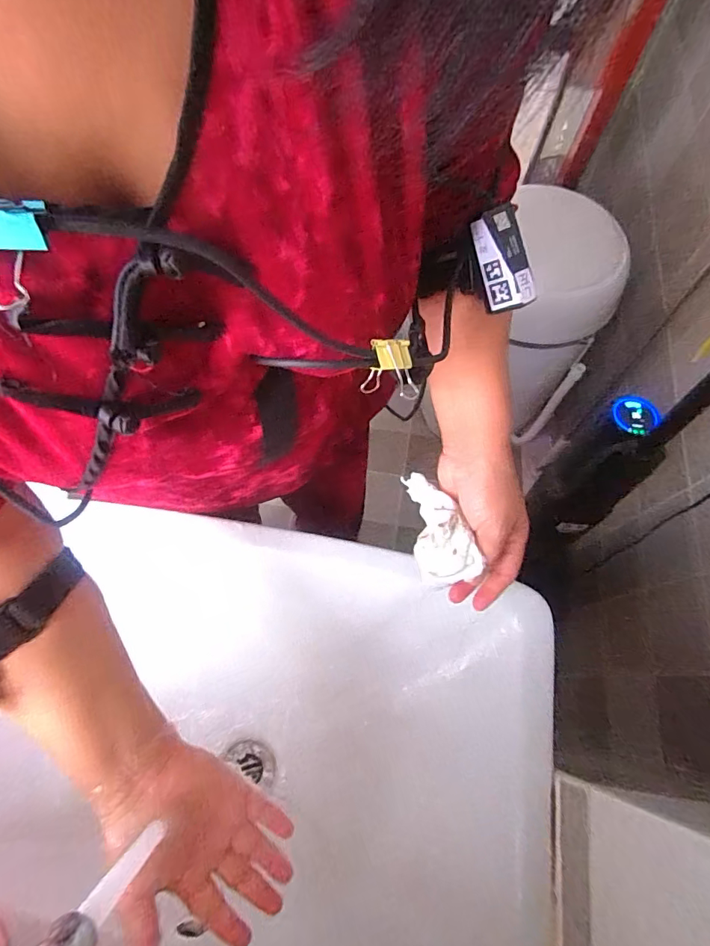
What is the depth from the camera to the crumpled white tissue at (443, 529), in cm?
41.0
